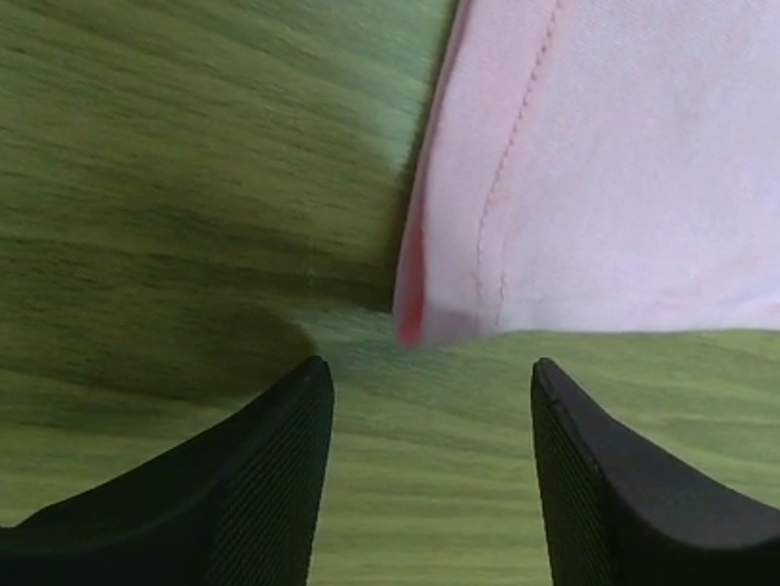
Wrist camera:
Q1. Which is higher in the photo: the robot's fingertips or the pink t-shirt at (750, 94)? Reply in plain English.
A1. The pink t-shirt at (750, 94) is higher in the photo.

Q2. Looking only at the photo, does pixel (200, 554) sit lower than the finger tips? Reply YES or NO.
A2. YES.

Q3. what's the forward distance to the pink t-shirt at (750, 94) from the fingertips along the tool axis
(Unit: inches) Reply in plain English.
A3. The along-axis distance from the fingertips to the pink t-shirt at (750, 94) works out to 2.1 inches.

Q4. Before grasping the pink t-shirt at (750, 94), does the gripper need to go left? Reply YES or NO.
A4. NO

